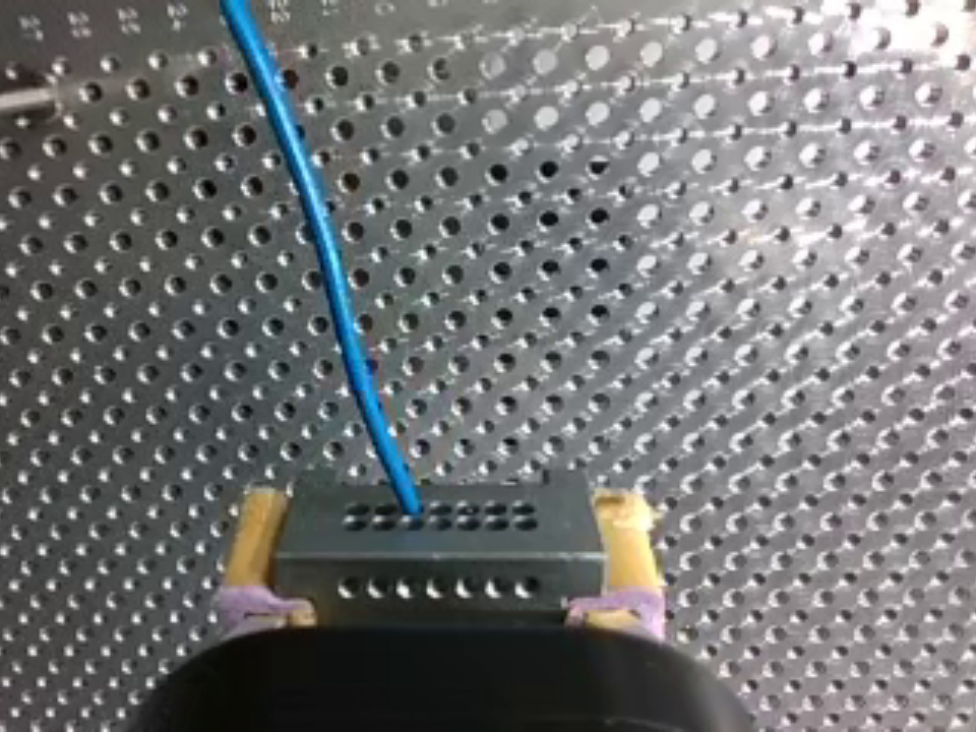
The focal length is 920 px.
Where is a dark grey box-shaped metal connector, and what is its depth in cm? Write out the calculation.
Location: (486, 559)
Opposite edges: (279, 549), (602, 549)
Apparent size = 602 − 279 = 323 px
Real size ≈ 4.0 cm
Distance from the camera = focal length × real size ÷ apparent size = 920 × 4.0 ÷ 323 = 11.4 cm
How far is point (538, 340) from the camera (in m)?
0.393
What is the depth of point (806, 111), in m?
0.348
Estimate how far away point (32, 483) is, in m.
0.443
